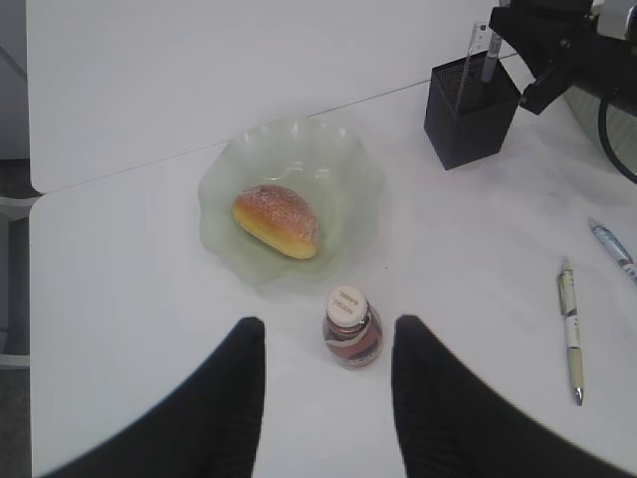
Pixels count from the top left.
After applying np.flipud to the image, which would appear lower, the oval golden-brown bread seen at (271, 211) or the white cap seen at (345, 303)?
A: the white cap B: the oval golden-brown bread
Answer:
B
Viewing this photo on a small screen that starts at the top and scrolls down, which of the white cap seen at (345, 303) or the oval golden-brown bread seen at (271, 211) comes into view first?
A: the oval golden-brown bread B: the white cap
Answer:
A
